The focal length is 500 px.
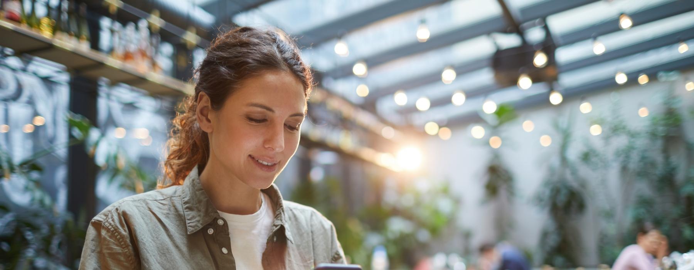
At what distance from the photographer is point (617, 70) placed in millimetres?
5297

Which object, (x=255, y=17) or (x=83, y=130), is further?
(x=255, y=17)

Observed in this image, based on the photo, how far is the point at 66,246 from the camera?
3.35 meters

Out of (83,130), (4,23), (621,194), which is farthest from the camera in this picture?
(621,194)

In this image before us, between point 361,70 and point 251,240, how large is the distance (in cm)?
446

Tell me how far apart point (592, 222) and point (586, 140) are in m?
1.34

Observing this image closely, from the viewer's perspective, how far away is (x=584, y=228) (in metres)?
8.28

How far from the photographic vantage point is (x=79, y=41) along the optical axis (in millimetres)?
3246

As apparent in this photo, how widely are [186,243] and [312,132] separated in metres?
5.16

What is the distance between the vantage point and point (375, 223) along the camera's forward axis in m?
9.26

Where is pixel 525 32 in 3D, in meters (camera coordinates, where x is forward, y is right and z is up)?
(6.38, 2.27, 1.31)

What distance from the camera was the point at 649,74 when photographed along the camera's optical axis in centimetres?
373

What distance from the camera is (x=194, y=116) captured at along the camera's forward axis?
1354mm

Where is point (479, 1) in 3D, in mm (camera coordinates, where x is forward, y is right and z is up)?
(6105, 1605, 1623)

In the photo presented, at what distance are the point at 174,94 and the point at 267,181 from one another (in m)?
3.14

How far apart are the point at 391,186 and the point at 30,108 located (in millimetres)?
7875

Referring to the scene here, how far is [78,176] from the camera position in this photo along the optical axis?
396 cm

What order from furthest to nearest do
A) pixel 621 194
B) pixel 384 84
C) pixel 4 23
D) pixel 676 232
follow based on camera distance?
pixel 384 84 > pixel 621 194 > pixel 4 23 > pixel 676 232

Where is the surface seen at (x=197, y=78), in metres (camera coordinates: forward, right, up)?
(1.32, -0.39, 0.15)

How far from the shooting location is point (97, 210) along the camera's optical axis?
4070 millimetres

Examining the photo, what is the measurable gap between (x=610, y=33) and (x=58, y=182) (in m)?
5.50

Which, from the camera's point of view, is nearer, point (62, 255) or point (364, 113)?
point (62, 255)

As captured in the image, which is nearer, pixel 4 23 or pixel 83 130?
pixel 4 23
